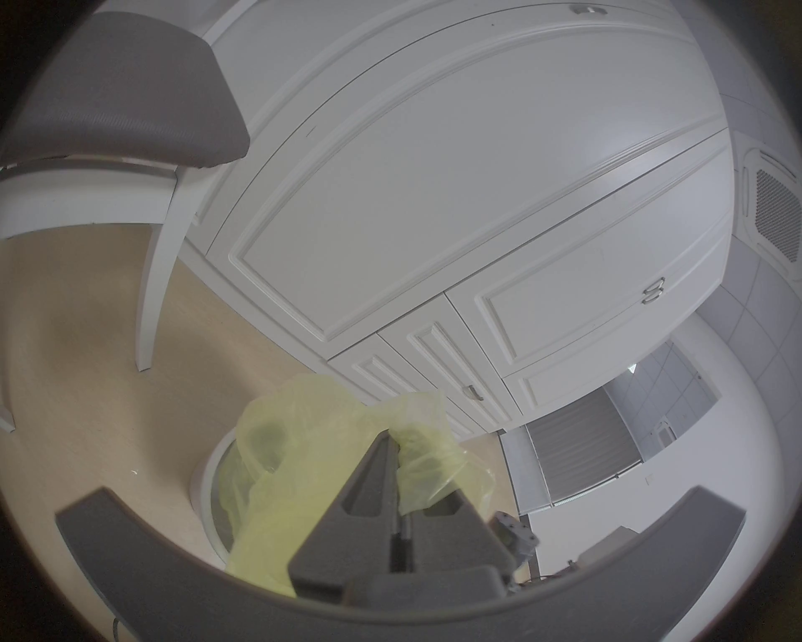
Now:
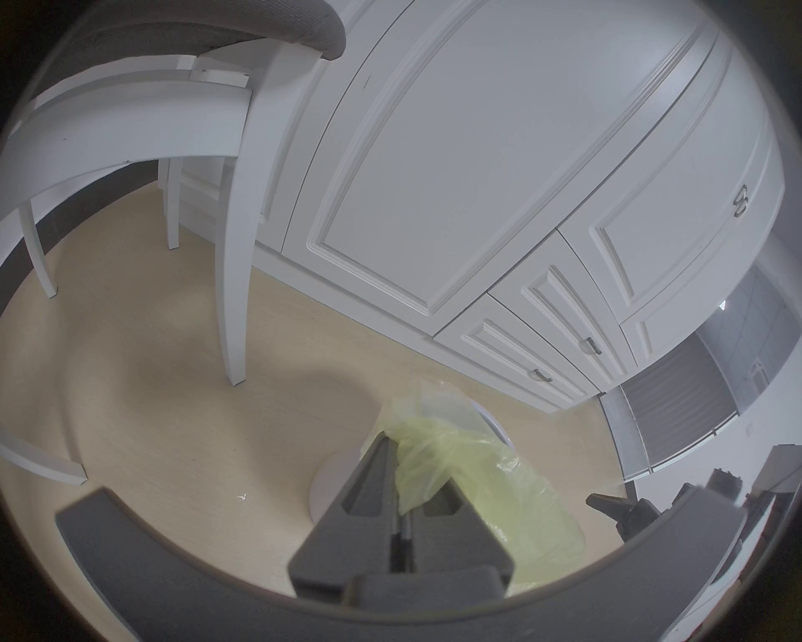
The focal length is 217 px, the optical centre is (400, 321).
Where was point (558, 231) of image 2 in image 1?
[445, 294]
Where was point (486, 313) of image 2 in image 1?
[375, 349]
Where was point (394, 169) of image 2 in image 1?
[312, 214]
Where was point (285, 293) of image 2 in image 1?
[201, 292]
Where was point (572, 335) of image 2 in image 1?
[455, 381]
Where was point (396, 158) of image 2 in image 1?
[316, 205]
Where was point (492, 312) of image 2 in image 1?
[381, 350]
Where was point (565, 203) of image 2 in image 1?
[455, 273]
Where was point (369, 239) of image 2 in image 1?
[281, 266]
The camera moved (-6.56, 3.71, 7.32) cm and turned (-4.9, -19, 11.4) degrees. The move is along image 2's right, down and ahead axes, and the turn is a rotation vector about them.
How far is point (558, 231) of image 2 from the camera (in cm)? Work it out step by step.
Match in image 1: (445, 294)
Lens distortion: too large to triangulate
Depth by eye ≈ 32.3 cm
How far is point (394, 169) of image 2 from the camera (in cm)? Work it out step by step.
Match in image 1: (312, 214)
Lens distortion: too large to triangulate
Depth by eye ≈ 29.2 cm
